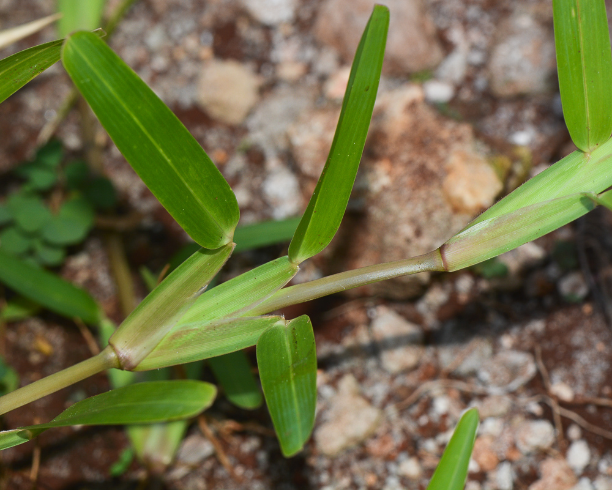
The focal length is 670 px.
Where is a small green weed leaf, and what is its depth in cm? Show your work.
Position in the image: (344, 144)
Endpoints: (303, 260), (386, 8)
Size in the image = √((386 - 303)² + (260 - 8)²) = 265 px
Real size ≈ 3.8 cm
Depth = focal length · real size / size in the image = 670 · 3.8 / 265 = 9.6 cm
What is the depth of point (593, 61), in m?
0.097
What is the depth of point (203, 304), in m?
0.098
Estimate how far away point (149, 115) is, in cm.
8.9
